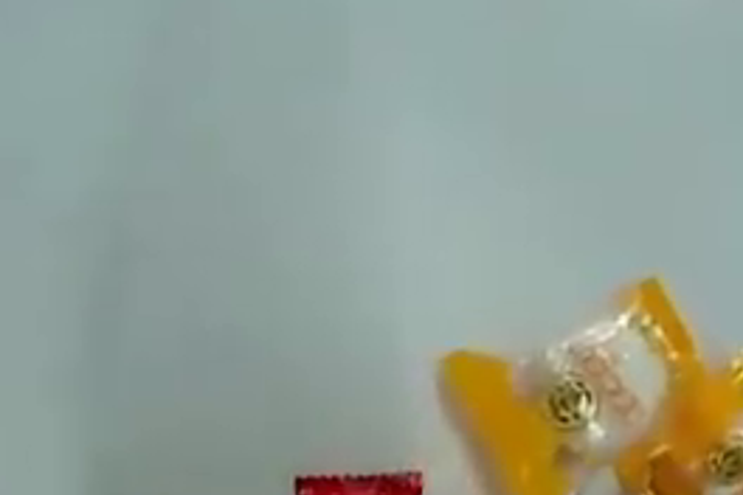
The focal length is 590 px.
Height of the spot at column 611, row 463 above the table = 1.6 centimetres
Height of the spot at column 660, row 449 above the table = 1.6 centimetres
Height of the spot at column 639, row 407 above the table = 2.0 centimetres
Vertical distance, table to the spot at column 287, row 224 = 0.0 centimetres
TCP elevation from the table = 1.5 centimetres
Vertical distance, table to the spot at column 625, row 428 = 1.9 centimetres
